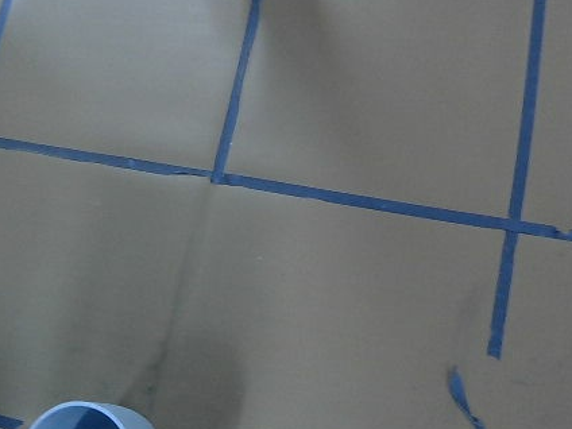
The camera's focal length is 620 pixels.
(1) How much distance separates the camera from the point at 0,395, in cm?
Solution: 50.5 centimetres
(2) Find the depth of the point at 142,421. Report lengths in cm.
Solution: 45.3 centimetres
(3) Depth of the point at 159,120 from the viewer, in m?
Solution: 0.553 metres
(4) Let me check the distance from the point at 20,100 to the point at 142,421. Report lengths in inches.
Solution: 12.6 inches
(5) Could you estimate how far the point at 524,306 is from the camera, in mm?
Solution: 485 millimetres
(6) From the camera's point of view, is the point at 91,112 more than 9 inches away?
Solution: yes
